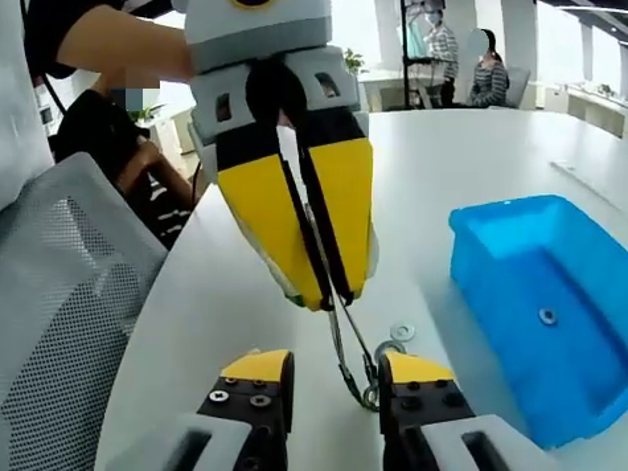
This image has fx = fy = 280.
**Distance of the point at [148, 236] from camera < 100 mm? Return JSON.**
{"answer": false}

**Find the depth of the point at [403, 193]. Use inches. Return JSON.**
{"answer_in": 12.2}

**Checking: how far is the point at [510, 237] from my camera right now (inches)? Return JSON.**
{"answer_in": 7.2}

